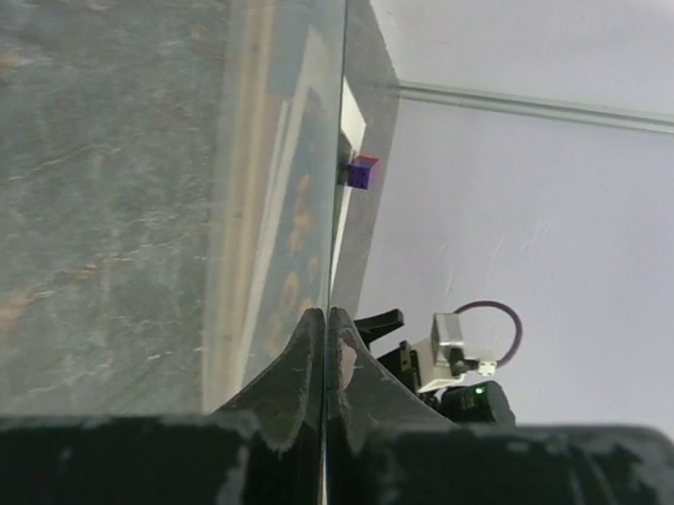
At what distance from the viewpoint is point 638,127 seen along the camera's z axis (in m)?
0.964

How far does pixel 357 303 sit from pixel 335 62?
55.0cm

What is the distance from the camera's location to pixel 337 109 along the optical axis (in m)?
0.627

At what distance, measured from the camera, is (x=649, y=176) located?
0.961m

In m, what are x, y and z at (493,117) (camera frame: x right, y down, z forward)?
(0.308, -0.266, 1.023)

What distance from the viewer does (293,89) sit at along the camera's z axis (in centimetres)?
47.5

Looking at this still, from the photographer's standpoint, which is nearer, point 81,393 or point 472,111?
point 81,393

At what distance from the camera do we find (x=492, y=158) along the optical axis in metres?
1.023

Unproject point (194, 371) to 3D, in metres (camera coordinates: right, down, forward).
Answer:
(-0.110, 0.092, 0.402)

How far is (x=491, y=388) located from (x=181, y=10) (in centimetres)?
44.3

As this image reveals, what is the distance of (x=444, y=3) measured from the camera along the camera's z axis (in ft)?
2.283

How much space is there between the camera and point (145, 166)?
294 millimetres

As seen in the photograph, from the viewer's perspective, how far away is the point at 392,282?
105.8 cm

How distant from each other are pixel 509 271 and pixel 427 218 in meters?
0.189

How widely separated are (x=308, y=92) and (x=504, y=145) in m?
0.619

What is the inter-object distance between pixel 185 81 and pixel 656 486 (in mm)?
326

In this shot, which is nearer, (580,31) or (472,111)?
(580,31)

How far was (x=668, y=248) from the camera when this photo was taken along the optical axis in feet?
3.125

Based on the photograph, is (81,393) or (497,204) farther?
(497,204)

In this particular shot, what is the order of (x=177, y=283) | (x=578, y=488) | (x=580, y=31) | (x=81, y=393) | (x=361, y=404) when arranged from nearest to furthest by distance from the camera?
(x=578, y=488)
(x=361, y=404)
(x=81, y=393)
(x=177, y=283)
(x=580, y=31)

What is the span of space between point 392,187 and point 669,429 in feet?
2.239

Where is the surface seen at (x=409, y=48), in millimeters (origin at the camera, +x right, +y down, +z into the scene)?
(121, -343, 873)

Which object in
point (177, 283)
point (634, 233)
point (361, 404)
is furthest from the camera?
point (634, 233)
